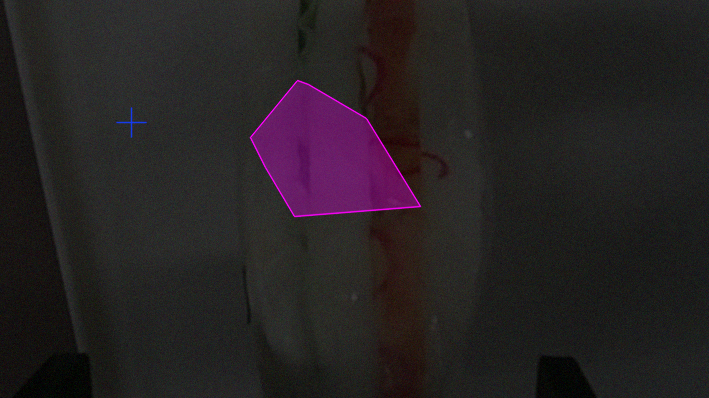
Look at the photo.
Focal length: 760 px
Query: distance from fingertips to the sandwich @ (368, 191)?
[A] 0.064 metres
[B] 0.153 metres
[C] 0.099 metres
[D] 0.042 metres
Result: D
